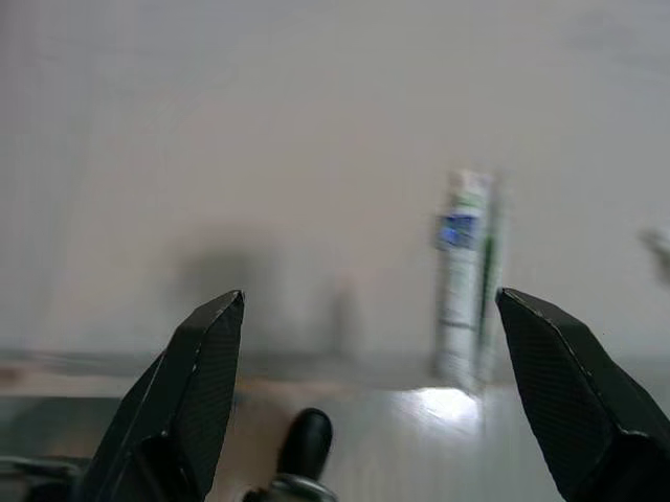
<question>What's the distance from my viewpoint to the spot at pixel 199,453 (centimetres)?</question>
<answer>approx. 7.4 cm</answer>
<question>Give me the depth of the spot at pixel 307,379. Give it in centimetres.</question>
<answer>approx. 26.8 cm</answer>
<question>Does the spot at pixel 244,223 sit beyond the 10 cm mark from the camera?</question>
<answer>yes</answer>
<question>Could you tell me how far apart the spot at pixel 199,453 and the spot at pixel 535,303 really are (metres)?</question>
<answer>approx. 0.075 m</answer>
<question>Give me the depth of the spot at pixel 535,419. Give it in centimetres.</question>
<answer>approx. 8.9 cm</answer>
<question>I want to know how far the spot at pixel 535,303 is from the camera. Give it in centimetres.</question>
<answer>approx. 9.3 cm</answer>
